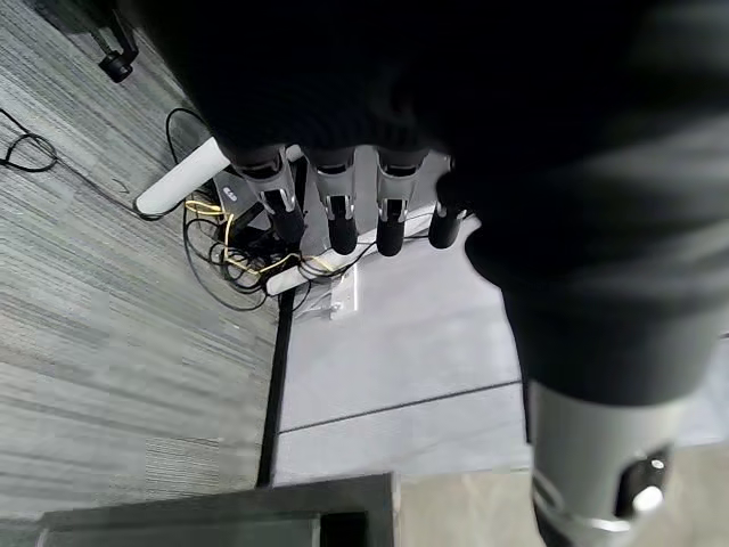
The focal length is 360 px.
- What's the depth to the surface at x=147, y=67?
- 81.3 centimeters
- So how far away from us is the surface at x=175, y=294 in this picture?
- 72.2 centimeters
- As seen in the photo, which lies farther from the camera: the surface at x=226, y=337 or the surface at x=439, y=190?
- the surface at x=226, y=337
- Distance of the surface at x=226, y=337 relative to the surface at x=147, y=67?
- 64.3 centimeters
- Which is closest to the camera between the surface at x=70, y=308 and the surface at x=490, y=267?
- the surface at x=490, y=267
